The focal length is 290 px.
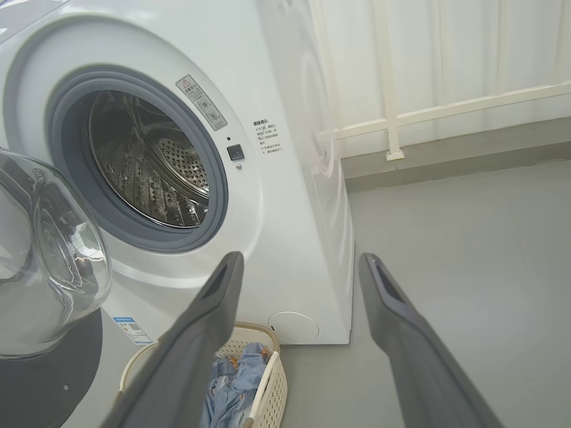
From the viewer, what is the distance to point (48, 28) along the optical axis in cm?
37.0

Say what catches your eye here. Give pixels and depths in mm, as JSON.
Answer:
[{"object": "low ledge", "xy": [507, 142], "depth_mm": 1015}]

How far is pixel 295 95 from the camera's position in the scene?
407 millimetres

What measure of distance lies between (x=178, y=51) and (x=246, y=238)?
29.0 cm

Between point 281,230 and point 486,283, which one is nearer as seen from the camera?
point 281,230

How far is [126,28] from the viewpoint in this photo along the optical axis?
357 millimetres

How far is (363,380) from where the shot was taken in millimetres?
529

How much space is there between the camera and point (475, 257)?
701 millimetres

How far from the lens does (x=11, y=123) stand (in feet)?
1.530

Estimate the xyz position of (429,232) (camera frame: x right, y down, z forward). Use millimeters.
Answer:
(417, 53, 838)

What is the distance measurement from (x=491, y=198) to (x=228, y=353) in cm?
87.2

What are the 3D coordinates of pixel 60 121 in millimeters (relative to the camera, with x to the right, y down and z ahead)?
(-354, -146, 454)

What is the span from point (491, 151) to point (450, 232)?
0.417 metres

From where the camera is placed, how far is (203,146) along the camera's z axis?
0.423 m

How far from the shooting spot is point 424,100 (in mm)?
1053

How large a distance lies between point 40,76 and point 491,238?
0.985 metres

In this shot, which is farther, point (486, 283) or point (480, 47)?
point (480, 47)

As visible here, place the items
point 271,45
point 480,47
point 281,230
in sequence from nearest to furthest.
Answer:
point 271,45, point 281,230, point 480,47
